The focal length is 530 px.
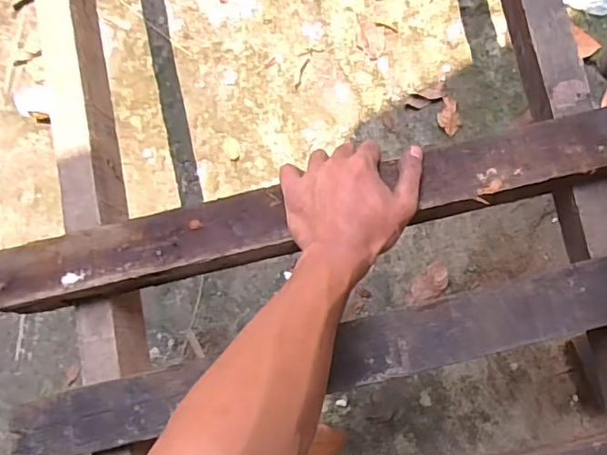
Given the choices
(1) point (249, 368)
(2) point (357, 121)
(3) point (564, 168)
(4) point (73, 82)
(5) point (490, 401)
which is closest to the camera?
(1) point (249, 368)

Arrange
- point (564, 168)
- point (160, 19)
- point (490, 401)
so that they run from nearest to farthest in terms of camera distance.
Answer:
1. point (564, 168)
2. point (490, 401)
3. point (160, 19)

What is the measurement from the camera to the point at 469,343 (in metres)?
0.435

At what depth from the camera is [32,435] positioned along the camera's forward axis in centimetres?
51.4

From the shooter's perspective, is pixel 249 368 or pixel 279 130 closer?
pixel 249 368

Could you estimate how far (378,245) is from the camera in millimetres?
448

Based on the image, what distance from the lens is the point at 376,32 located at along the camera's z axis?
2.841 feet

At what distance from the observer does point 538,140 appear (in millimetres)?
459

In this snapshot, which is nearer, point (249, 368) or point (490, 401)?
point (249, 368)

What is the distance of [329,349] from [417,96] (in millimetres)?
579

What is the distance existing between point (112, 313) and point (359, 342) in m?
0.252

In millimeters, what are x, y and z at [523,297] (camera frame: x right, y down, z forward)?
(187, 60, 425)

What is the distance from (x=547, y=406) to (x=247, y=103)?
65.6cm

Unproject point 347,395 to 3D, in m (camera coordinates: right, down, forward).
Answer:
(0.068, 0.247, 0.765)

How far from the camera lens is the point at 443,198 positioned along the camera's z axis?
467 millimetres

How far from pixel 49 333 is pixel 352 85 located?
0.610m

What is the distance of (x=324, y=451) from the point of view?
758 millimetres

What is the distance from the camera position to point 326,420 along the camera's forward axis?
763mm

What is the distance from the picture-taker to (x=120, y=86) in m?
0.962

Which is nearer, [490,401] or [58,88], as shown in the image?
[58,88]

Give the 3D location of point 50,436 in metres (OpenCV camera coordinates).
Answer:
(-0.220, 0.189, 0.513)

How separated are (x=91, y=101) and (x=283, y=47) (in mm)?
363

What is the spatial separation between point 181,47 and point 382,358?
27.43 inches
